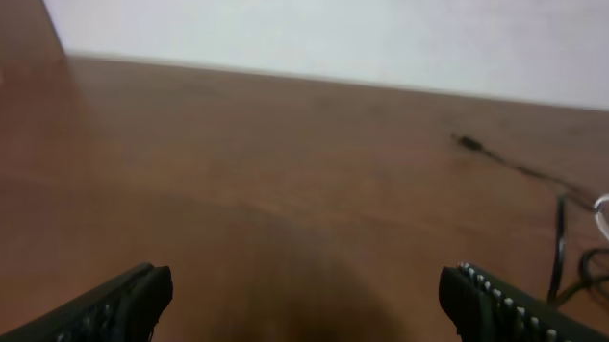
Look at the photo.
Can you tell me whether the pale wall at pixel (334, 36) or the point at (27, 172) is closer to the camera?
the point at (27, 172)

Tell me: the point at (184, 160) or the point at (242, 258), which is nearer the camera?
the point at (242, 258)

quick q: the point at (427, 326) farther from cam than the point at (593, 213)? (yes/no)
no

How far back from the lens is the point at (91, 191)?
roughly 13 in

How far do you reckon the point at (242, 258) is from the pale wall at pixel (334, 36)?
roughly 17 in

